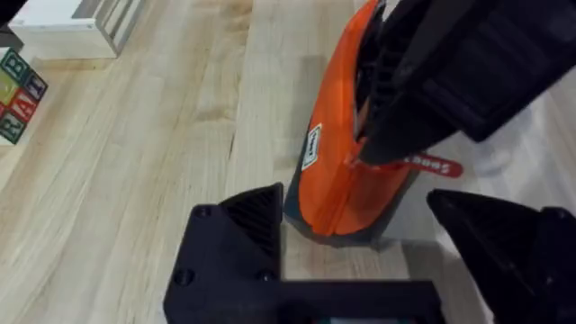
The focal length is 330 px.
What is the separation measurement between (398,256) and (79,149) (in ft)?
1.09

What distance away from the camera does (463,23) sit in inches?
3.67

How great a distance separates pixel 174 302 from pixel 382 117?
4.29 inches

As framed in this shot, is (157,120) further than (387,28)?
Yes

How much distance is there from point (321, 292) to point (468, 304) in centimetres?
19.0

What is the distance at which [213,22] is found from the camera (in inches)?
17.29

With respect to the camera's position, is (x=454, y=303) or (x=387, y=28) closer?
(x=387, y=28)

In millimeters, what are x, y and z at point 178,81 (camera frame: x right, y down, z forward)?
(-126, -100, 387)

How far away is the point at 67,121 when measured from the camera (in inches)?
14.58

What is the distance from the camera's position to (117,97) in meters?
0.38

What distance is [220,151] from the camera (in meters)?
0.33

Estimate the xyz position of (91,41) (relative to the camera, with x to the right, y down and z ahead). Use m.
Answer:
(-0.237, -0.151, 0.400)

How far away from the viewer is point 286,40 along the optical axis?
0.41m

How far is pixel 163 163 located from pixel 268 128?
112 mm

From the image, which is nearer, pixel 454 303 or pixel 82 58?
pixel 454 303

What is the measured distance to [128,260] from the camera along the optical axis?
0.917ft

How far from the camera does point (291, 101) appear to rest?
0.36 meters
